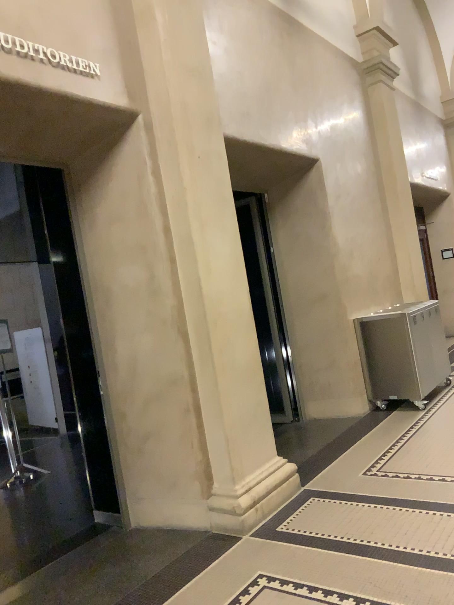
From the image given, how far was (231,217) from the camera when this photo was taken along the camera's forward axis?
11.8ft

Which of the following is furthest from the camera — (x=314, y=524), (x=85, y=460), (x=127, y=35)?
(x=85, y=460)

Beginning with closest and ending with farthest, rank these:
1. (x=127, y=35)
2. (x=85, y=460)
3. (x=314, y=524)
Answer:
(x=314, y=524)
(x=127, y=35)
(x=85, y=460)

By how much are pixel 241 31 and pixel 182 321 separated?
279cm

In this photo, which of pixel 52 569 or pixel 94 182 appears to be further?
pixel 94 182

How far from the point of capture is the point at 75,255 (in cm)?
355

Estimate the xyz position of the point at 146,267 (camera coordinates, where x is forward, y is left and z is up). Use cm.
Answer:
(332, 52, 19)

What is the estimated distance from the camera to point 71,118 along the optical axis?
3018mm

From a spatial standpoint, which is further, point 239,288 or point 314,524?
point 239,288

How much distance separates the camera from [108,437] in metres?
3.51

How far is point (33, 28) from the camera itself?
267 centimetres

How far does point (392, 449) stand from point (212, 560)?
1864 millimetres

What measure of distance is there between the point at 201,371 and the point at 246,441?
2.00 feet

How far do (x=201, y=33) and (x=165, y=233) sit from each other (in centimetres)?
151

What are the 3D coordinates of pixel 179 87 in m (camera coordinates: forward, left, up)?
(3.37, 0.31, 1.39)

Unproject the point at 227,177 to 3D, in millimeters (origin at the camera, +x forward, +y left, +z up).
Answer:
(3604, -8, 849)

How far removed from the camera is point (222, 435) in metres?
3.24

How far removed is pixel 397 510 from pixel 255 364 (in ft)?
4.15

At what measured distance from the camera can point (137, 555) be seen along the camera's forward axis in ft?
9.88

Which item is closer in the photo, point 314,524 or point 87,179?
point 314,524

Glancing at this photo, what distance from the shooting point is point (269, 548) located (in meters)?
2.82

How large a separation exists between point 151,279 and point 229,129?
1.52 metres

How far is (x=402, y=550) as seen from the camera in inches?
101
